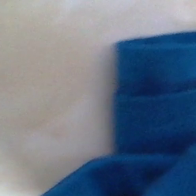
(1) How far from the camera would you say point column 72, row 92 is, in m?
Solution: Approx. 0.101m
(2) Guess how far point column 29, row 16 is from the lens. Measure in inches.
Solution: Approx. 3.7in
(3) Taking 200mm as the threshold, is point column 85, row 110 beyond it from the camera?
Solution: No
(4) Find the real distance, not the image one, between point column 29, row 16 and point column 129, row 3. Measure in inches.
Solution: Approx. 1.2in
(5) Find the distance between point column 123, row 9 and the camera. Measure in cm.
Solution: Approx. 10.2cm
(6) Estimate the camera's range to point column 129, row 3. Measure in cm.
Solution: Approx. 10.2cm
